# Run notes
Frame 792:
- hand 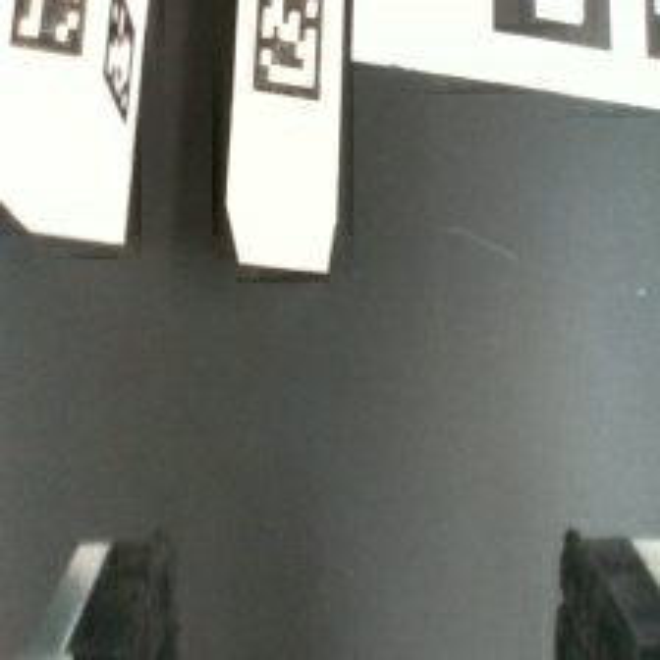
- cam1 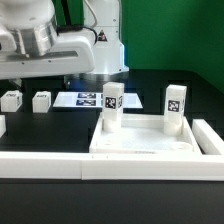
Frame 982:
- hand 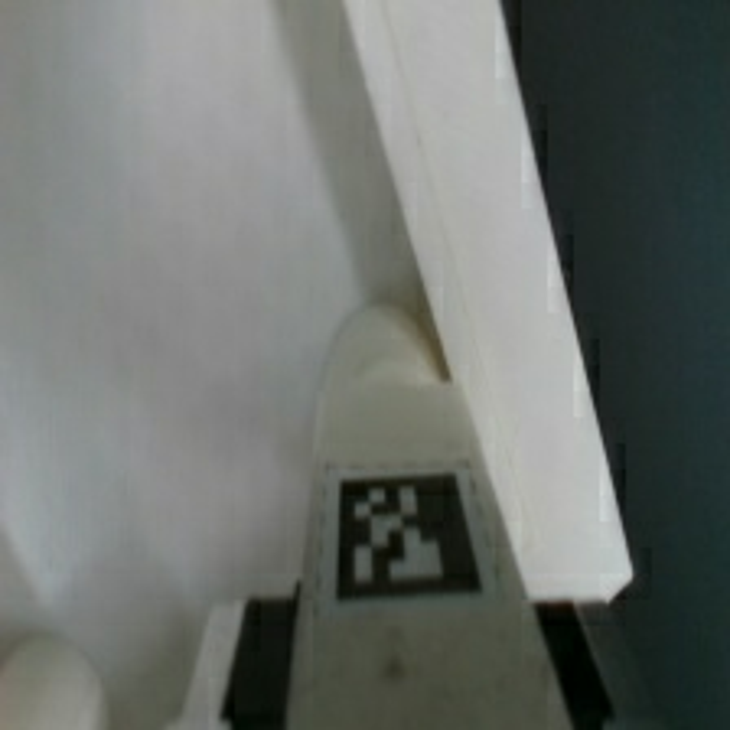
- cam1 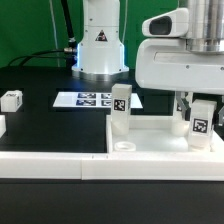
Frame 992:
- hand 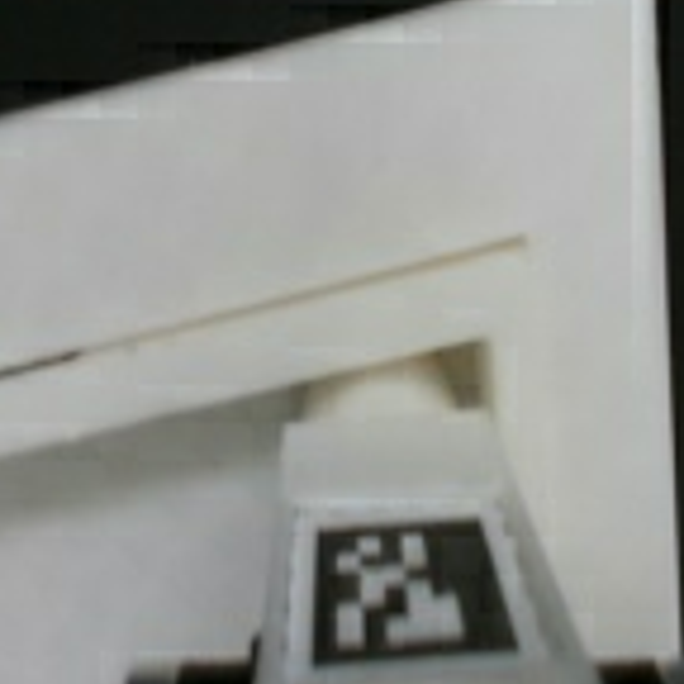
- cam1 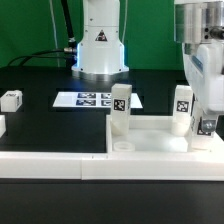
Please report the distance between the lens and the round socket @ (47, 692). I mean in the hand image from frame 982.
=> around 14.3 cm
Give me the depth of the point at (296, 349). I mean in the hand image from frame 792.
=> around 15.6 cm
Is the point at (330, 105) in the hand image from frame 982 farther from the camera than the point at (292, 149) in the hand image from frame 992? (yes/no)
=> yes
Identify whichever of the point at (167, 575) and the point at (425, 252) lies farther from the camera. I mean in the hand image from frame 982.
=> the point at (167, 575)
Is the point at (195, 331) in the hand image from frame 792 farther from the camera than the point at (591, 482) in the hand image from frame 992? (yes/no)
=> yes
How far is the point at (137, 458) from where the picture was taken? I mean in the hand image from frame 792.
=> around 14.8 cm
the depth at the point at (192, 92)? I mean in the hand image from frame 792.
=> around 16.3 cm
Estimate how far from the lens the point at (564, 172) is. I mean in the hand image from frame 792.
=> around 17.2 cm
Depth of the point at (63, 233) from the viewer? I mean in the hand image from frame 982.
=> around 13.5 cm
